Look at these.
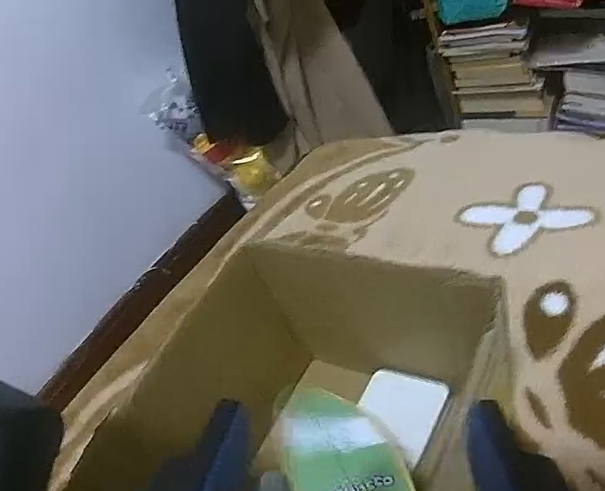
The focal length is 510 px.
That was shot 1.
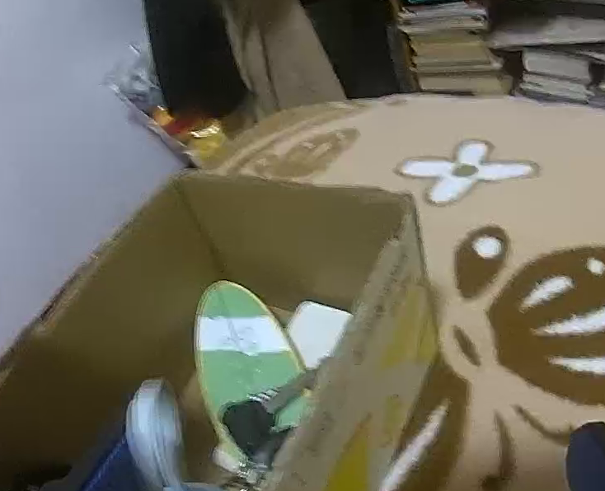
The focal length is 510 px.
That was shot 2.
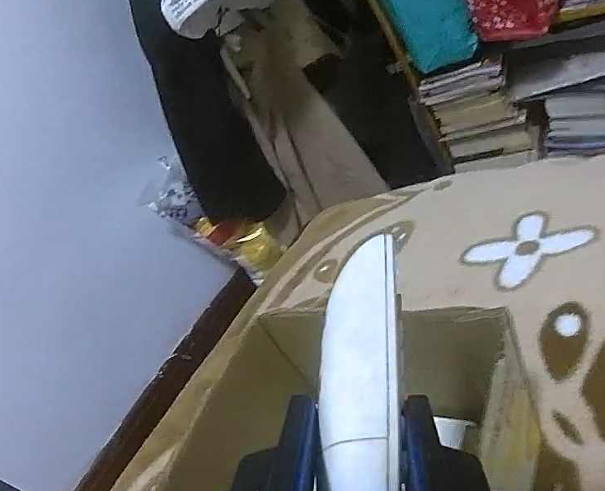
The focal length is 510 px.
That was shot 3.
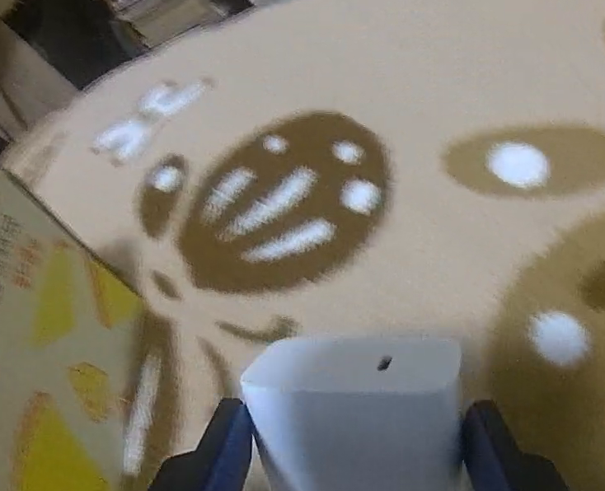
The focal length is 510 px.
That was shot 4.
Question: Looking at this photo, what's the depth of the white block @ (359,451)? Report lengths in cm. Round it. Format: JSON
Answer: {"result_cm": 11}

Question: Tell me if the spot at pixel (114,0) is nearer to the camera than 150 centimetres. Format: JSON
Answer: {"result": true}

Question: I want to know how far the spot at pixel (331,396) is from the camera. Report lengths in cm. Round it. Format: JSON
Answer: {"result_cm": 10}

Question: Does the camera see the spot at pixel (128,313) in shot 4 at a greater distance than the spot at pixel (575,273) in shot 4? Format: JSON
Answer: {"result": true}

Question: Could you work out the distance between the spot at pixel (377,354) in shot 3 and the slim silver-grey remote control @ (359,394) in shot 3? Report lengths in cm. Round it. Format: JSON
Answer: {"result_cm": 1}

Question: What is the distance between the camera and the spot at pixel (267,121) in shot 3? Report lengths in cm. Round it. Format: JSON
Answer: {"result_cm": 112}

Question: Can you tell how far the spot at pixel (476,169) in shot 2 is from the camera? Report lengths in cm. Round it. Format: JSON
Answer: {"result_cm": 39}

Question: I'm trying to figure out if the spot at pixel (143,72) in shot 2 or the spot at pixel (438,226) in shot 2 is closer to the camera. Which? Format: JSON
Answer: {"result": "spot at pixel (438,226) in shot 2"}

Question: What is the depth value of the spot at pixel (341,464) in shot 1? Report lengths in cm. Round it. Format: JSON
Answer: {"result_cm": 24}

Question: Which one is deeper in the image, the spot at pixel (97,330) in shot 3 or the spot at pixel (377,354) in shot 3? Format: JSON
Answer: {"result": "spot at pixel (97,330) in shot 3"}

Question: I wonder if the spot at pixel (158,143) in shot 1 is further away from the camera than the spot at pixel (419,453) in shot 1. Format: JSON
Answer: {"result": true}

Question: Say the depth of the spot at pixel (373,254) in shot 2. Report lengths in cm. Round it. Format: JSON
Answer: {"result_cm": 24}

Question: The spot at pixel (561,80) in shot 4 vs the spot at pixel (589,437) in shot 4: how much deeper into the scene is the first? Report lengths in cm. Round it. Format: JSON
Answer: {"result_cm": 9}

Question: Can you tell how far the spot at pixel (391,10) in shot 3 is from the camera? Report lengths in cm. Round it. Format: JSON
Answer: {"result_cm": 95}

